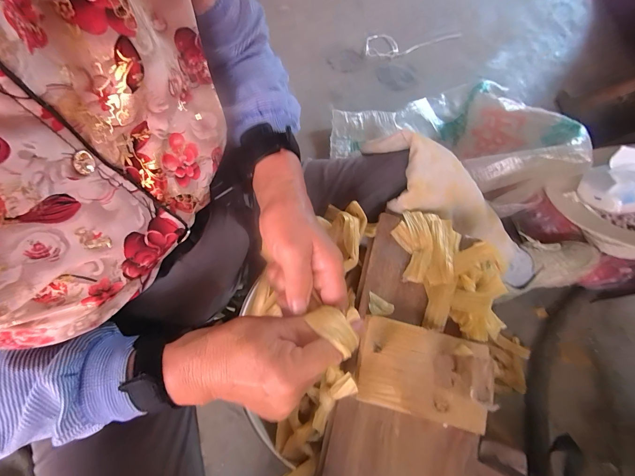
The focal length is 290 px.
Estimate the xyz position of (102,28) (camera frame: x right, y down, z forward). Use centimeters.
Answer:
(-11.2, -10.9, 15.1)

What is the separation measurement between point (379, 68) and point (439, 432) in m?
0.996

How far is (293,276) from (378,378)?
0.555ft

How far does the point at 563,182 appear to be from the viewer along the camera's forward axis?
61.2 cm

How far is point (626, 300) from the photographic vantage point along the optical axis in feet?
2.089

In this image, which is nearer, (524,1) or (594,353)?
(594,353)

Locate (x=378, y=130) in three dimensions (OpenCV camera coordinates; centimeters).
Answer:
(16.6, -29.1, 78.7)

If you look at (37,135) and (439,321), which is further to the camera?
(439,321)

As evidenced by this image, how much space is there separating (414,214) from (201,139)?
0.279 metres

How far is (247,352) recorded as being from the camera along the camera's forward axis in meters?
0.212

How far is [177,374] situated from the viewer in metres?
0.215

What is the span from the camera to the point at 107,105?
177 millimetres

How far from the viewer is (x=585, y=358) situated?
0.686 metres

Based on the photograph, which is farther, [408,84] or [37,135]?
[408,84]

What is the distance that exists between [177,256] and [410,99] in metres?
0.841

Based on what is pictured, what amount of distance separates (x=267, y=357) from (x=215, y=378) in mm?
47

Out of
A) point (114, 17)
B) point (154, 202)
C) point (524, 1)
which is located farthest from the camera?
point (524, 1)

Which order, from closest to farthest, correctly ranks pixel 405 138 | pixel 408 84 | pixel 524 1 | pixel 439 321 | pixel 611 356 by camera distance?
pixel 439 321 < pixel 405 138 < pixel 611 356 < pixel 408 84 < pixel 524 1

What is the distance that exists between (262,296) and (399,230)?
7.87 inches

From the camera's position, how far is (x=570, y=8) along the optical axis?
119.5 cm

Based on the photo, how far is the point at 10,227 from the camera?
15.1 centimetres

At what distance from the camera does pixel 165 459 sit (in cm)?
27.9

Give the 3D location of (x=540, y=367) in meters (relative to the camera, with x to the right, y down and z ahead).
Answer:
(0.494, 0.288, 0.644)
